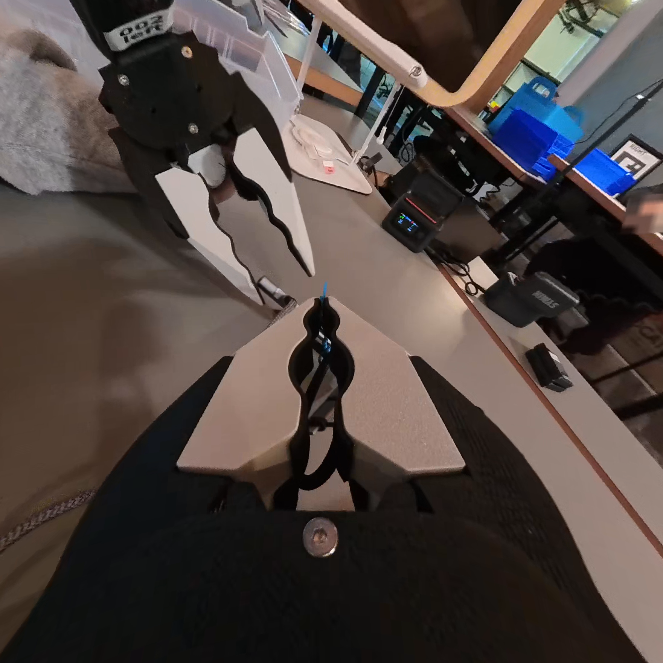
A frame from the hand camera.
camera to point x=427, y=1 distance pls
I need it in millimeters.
372 millimeters

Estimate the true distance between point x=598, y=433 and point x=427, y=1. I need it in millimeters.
596 millimeters

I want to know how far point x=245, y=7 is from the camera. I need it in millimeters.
655 millimeters

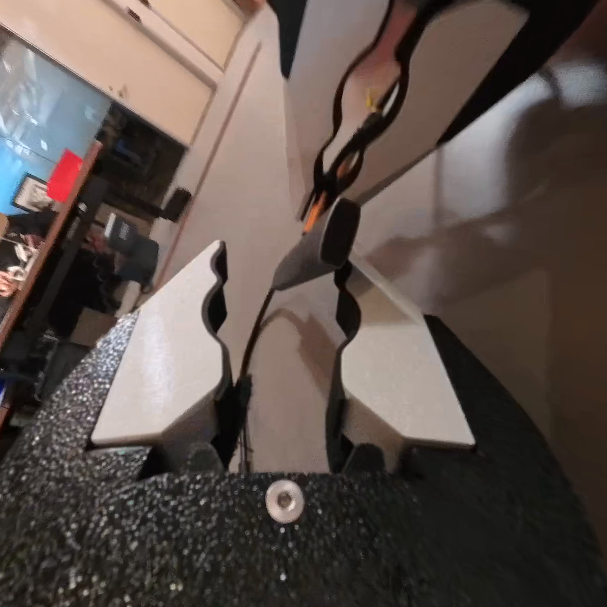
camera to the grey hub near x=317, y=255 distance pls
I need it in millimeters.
96 millimeters

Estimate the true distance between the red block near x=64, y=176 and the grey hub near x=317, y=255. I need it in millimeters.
2051 millimeters

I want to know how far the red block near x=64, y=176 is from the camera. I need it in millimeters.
1559 millimeters

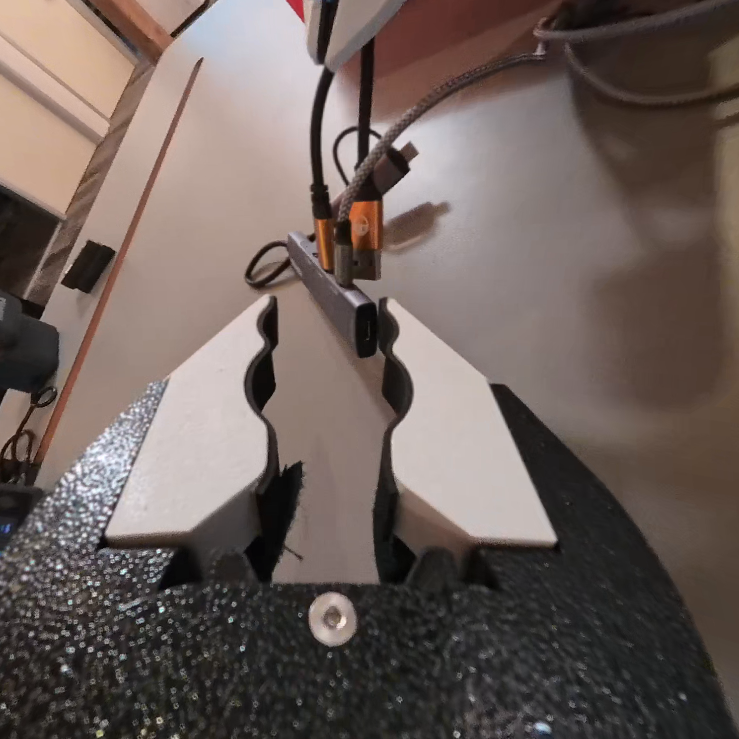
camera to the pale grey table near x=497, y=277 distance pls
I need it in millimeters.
170 millimeters

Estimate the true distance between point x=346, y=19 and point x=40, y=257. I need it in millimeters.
4275 millimeters

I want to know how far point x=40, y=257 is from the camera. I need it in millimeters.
3132 millimeters

